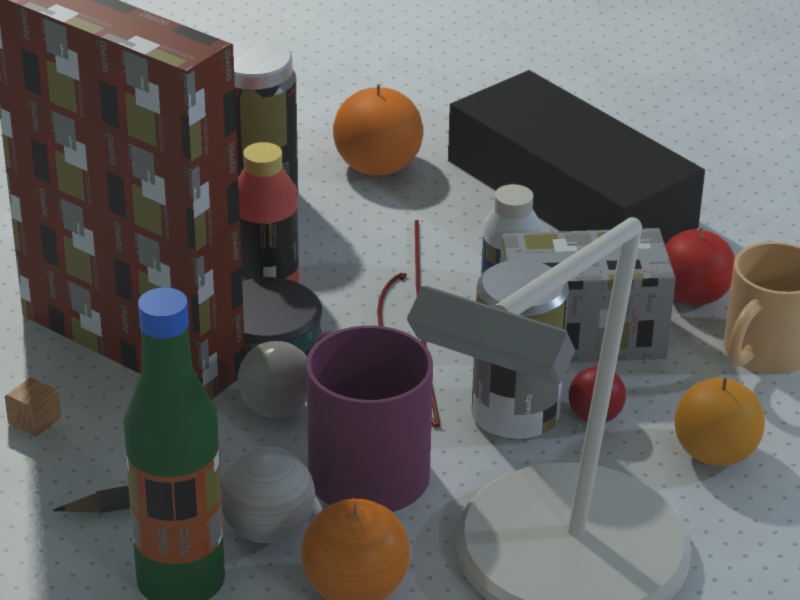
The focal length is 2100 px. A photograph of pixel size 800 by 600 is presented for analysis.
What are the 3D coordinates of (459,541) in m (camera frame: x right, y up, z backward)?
(0.041, -0.166, -1.441)

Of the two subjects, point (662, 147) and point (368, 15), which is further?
point (368, 15)

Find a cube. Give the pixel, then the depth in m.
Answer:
(33, 406), 1.533 m

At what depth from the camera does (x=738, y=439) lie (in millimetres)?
1496

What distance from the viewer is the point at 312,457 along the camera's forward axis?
4.875 feet

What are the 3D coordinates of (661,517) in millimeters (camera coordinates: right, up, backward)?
(181, -151, -1459)

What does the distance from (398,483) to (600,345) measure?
0.768 feet

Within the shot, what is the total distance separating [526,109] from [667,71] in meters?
0.235

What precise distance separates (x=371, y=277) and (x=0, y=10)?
38.9cm

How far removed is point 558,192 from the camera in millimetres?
1758

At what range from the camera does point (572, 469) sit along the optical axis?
4.917 ft

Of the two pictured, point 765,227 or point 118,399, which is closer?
point 118,399

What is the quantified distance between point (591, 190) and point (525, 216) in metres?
0.098

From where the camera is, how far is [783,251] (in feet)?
5.359

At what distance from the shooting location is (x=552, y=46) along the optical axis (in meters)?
2.037

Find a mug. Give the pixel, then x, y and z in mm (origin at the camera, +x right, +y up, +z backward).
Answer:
(765,309), at (276, -7, -1588)

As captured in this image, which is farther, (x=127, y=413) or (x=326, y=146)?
(x=326, y=146)

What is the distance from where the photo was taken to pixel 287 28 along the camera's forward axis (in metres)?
2.059

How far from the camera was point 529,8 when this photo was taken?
2.099 metres
